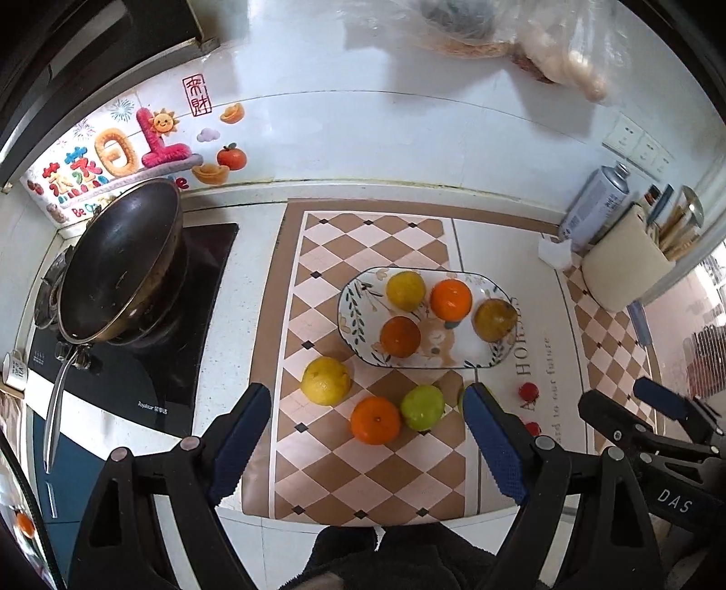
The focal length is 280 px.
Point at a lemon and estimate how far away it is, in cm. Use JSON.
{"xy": [326, 380], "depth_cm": 32.1}
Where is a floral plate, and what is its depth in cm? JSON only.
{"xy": [449, 345], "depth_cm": 39.7}
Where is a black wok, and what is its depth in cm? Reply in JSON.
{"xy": [134, 238], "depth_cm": 38.1}
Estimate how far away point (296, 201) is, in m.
0.523
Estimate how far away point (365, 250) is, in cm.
47.5
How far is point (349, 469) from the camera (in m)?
0.324
